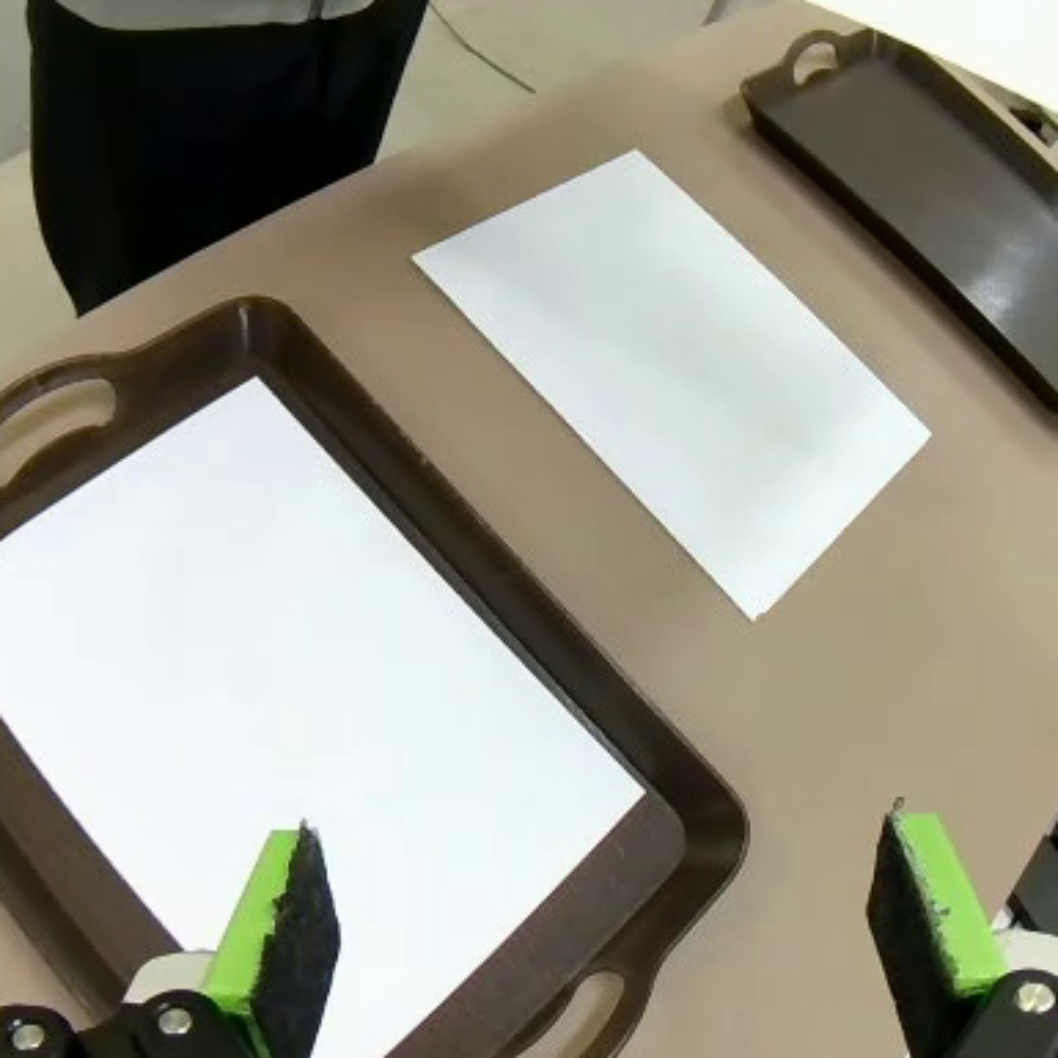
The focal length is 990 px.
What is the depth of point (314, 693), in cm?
44.7
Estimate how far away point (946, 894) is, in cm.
11.0
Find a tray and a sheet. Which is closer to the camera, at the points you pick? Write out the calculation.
Tray: at (985, 223), depth ≈ 79.1 cm
Sheet: at (685, 364), depth ≈ 61.2 cm
Comparison: 61.2 < 79.1
Closer to the camera: sheet
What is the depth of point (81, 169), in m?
0.706
